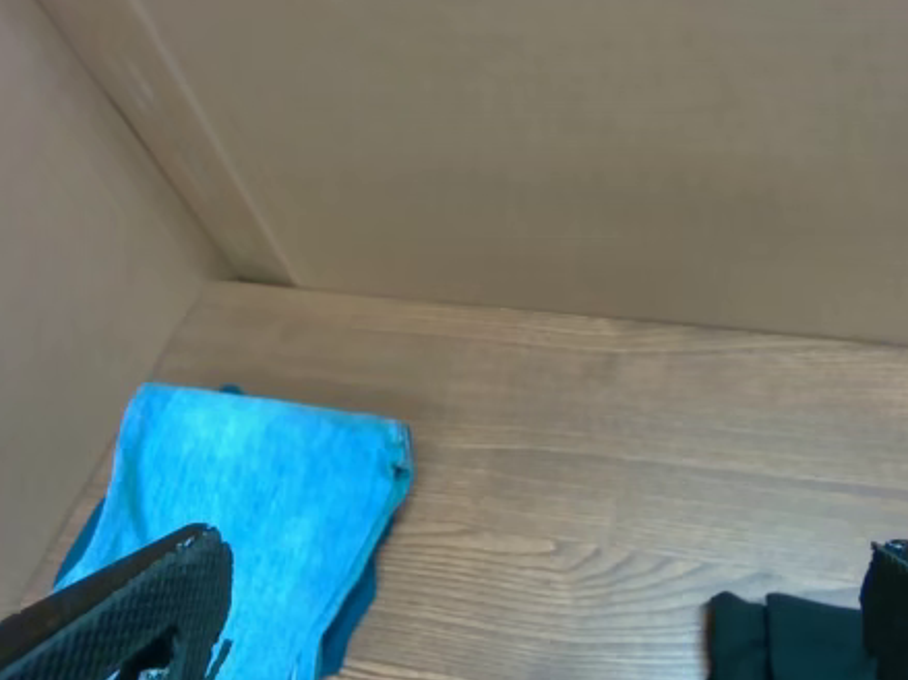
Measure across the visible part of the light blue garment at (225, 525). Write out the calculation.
True span: about 21.6 cm
Edges: (112, 479), (355, 578)
Span in pixels = sqrt((355 - 112)^2 + (578 - 479)^2) = 262 px
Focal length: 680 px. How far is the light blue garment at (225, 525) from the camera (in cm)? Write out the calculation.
Distance = focal length * true span / span in pixels = 680 * 21.6 / 262 = 56.1 cm
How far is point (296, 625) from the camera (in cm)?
49.9
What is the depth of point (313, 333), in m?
0.76
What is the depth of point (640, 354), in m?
0.72
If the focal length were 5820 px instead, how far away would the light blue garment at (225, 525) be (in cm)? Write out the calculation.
Distance = focal length * true span / span in pixels = 5820 * 21.6 / 262 = 479.8 cm
